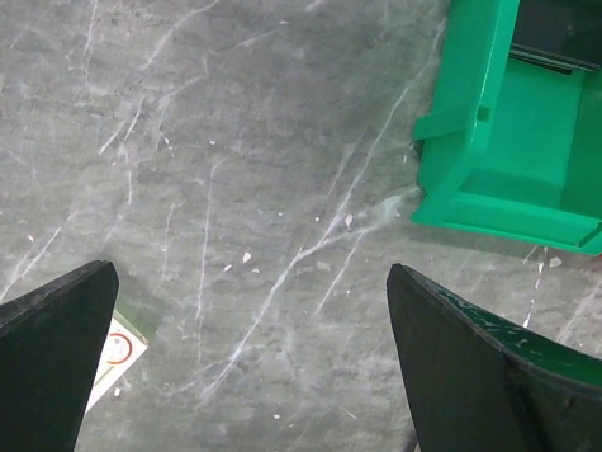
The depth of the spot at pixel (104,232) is 28.6 centimetres.
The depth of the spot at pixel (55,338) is 10.9 centimetres.
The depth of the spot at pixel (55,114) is 27.6 centimetres.
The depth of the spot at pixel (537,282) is 33.8 centimetres.
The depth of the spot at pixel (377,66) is 30.9 centimetres.
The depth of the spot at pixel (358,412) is 32.2 centimetres.
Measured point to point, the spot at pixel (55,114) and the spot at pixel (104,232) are 7.4 centimetres apart.
